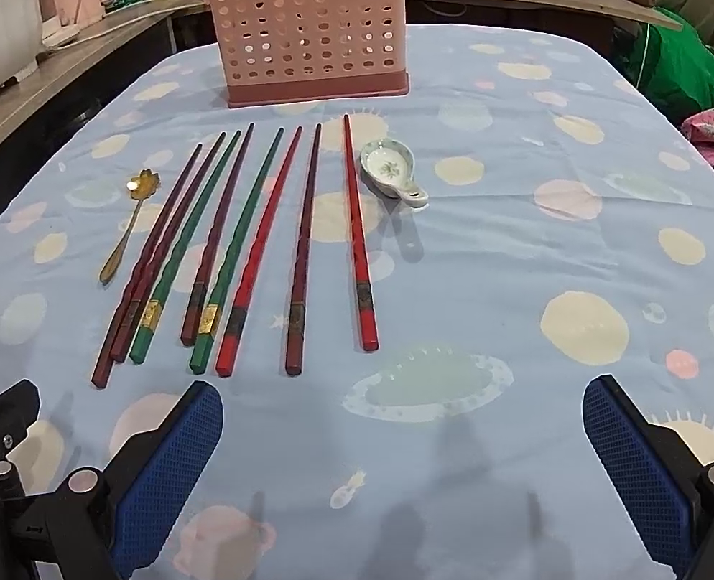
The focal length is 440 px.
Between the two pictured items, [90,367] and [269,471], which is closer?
[269,471]

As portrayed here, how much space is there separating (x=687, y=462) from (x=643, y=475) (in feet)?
0.035

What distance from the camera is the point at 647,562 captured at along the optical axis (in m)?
0.125

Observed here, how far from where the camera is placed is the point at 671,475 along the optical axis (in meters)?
0.065

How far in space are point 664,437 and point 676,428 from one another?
120 millimetres

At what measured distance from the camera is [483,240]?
0.255 m

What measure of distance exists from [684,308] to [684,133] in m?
0.945

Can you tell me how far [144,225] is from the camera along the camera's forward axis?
298 mm

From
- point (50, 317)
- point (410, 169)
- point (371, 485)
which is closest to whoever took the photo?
point (371, 485)

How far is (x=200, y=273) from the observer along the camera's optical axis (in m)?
0.252

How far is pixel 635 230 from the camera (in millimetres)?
247

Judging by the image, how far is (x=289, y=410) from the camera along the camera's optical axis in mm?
194

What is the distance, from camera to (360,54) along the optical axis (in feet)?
1.220

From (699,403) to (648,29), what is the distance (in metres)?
1.064

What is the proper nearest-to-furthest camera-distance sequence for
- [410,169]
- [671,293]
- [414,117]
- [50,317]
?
[671,293]
[50,317]
[410,169]
[414,117]

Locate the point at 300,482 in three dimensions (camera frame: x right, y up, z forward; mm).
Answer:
(-24, -79, 171)

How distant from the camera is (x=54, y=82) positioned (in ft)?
1.383

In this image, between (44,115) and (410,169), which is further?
(44,115)

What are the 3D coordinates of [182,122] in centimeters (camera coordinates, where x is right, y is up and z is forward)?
(-18.0, 16.5, 40.5)

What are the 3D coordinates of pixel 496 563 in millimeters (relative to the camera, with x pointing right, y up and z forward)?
(49, -105, 139)

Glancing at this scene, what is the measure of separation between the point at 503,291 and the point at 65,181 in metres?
0.404

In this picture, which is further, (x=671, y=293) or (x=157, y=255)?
(x=157, y=255)

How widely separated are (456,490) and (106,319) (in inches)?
8.42
